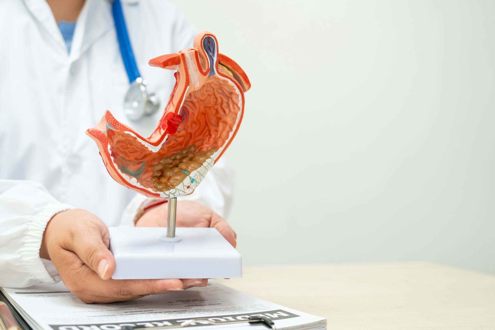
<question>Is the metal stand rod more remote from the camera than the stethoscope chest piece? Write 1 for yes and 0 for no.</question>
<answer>0</answer>
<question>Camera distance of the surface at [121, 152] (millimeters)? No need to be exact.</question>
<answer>Maybe 627 millimeters.</answer>
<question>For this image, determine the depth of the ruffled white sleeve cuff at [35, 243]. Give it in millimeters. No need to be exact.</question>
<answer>It's about 671 millimeters away.</answer>
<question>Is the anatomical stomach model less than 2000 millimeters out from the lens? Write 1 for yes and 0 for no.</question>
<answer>1</answer>
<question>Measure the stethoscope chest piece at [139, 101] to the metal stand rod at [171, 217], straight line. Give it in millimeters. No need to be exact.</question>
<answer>I get 290 millimeters.</answer>
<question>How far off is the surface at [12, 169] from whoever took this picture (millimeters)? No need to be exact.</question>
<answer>About 845 millimeters.</answer>
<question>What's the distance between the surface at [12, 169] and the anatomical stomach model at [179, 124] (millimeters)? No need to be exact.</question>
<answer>Just about 289 millimeters.</answer>
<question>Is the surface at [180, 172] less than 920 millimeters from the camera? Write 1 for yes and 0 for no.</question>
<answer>1</answer>
